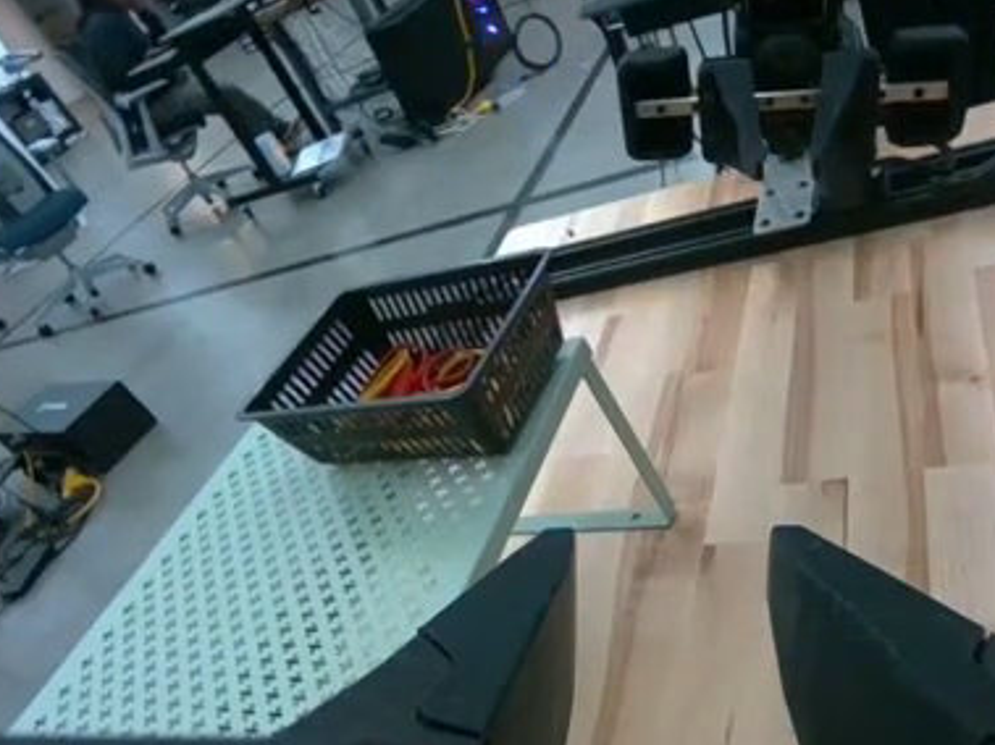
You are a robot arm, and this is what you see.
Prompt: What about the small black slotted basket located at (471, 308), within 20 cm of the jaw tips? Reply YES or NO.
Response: NO

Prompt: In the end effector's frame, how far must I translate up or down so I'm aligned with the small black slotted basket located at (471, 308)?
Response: down 5.5 cm

